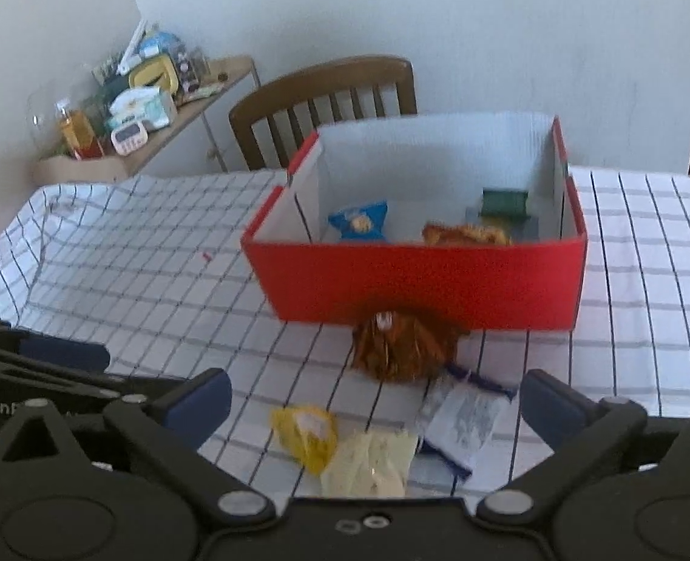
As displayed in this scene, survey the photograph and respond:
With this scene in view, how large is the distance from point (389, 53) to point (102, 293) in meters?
0.955

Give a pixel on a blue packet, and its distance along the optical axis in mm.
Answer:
[358,220], 477 mm

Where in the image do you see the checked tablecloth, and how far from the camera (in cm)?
[133, 268], 60.5 cm

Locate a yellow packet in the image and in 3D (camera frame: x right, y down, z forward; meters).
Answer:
(306, 431), at (-0.029, 0.110, 0.316)

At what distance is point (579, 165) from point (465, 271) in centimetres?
109.5

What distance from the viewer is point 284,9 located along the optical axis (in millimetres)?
1092

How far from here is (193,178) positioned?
764 millimetres

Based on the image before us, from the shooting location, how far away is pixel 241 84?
3.865 ft

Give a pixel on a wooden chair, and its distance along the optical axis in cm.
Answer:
(329, 92), 104.0 cm

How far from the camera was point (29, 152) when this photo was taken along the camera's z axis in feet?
2.893

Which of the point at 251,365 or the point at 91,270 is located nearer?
the point at 251,365

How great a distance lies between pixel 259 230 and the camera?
407mm

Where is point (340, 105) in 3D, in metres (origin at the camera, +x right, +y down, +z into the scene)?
(-0.017, -0.446, 1.100)

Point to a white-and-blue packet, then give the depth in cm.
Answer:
[463,419], 31.3 cm

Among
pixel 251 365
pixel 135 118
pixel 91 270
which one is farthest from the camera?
pixel 135 118

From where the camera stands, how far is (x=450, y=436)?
0.308 m

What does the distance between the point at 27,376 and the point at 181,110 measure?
106.4 cm

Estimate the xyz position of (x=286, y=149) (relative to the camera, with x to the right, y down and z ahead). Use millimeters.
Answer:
(-154, -333, 1119)

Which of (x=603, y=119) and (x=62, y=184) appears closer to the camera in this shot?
(x=62, y=184)

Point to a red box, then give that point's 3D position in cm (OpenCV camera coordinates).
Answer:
(424, 286), at (6.3, 0.5, 35.6)

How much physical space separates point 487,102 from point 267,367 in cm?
103.2

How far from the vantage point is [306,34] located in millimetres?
1134

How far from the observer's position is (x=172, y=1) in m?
1.131
